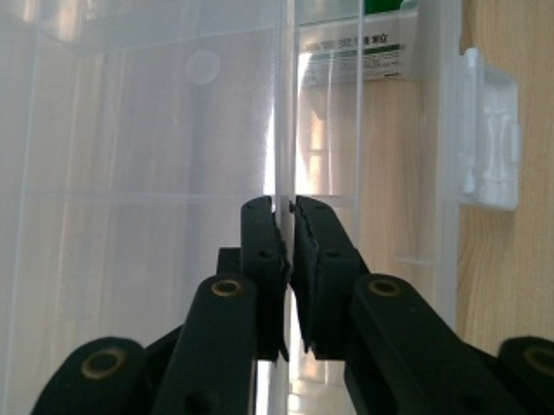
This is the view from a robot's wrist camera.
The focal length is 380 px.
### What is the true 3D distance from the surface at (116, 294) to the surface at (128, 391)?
The segment joining the surface at (116, 294) and the surface at (128, 391) has a length of 175 millimeters.

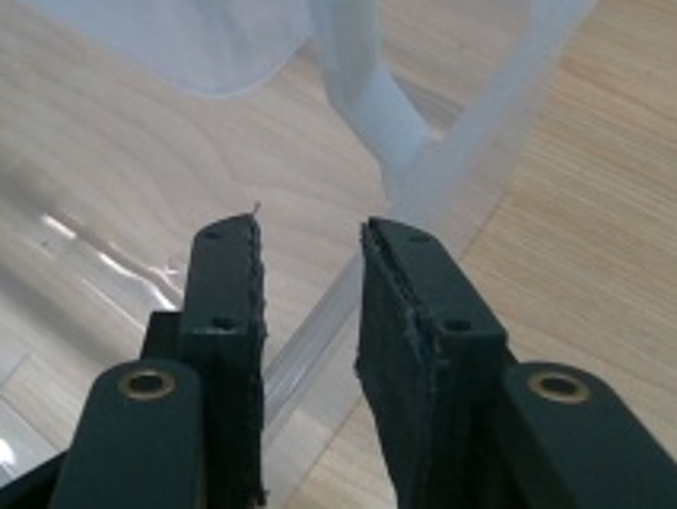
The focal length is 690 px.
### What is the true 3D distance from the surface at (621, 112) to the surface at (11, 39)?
The segment joining the surface at (621, 112) and the surface at (11, 39) has a length of 243 millimeters.

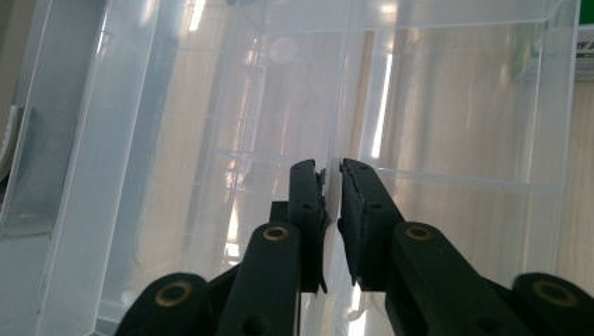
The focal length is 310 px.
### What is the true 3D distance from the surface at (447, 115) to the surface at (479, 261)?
The segment joining the surface at (447, 115) and the surface at (479, 261) has a length of 123 millimeters.

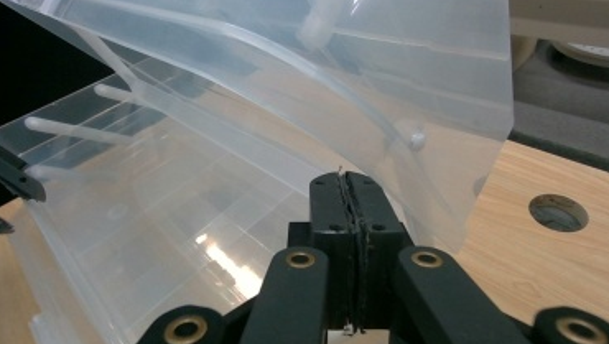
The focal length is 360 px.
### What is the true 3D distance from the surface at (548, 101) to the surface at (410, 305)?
The segment joining the surface at (548, 101) and the surface at (410, 305) has a length of 1714 millimeters.

